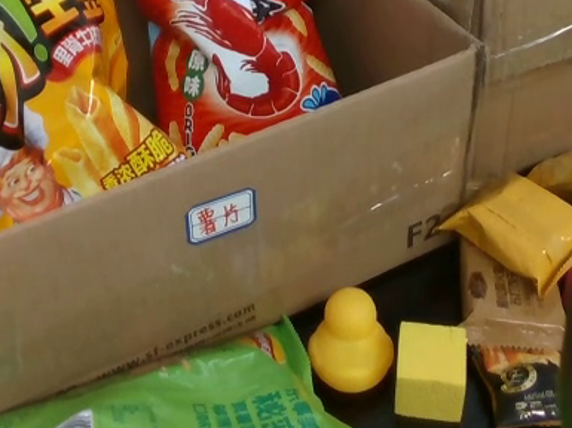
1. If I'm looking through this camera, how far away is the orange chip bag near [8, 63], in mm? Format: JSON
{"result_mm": 501}
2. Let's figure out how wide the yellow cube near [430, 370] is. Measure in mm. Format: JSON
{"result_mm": 36}
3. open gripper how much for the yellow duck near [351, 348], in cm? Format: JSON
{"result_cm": 4}
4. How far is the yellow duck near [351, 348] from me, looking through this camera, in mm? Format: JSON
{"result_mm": 505}
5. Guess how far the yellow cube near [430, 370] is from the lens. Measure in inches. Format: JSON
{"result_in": 19}
